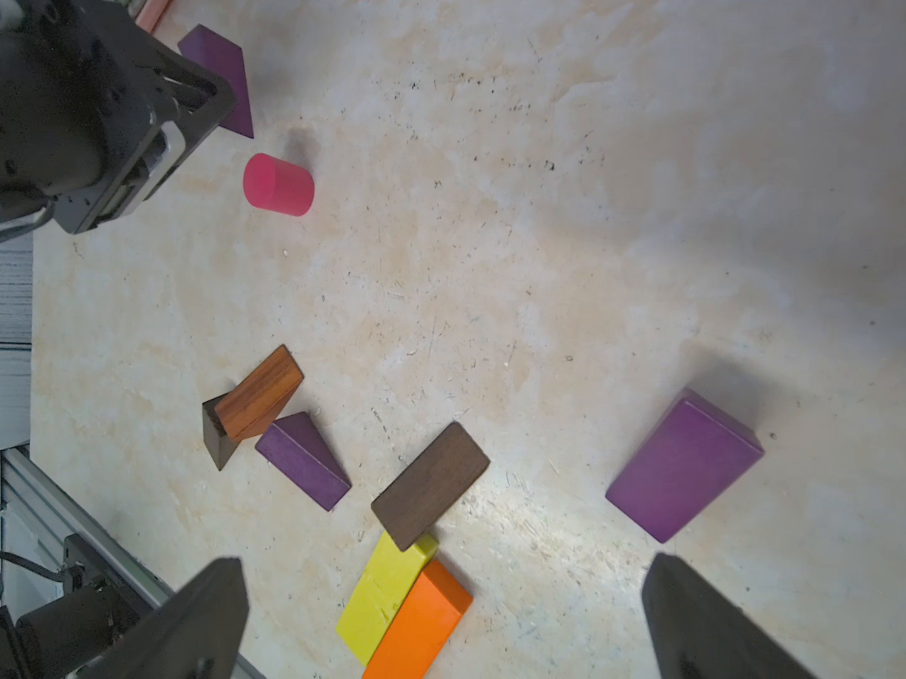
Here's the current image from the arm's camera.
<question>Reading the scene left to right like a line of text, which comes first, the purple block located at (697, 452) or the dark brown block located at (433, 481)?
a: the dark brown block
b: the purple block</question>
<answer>a</answer>
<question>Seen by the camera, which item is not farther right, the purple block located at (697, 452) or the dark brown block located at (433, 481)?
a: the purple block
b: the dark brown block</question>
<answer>b</answer>
